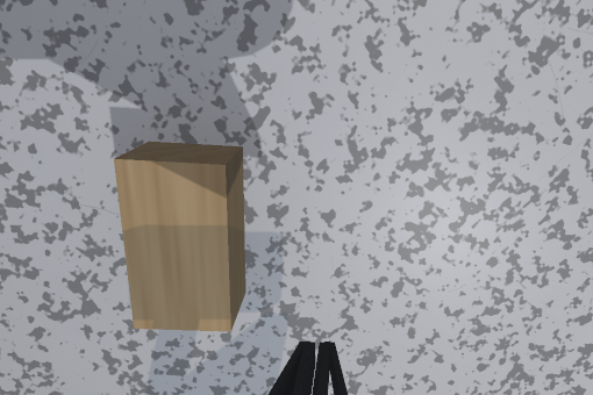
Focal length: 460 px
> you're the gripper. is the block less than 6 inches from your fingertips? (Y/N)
Y
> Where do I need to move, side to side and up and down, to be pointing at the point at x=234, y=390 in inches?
left 2.1 inches; down 3.4 inches
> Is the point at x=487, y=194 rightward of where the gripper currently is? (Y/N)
Y
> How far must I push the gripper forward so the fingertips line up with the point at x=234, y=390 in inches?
about 3.4 inches
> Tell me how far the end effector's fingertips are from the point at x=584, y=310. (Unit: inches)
about 6.3 inches
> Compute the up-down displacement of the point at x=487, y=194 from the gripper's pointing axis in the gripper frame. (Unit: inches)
up 0.6 inches
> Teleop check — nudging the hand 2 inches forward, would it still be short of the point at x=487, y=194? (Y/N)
Y
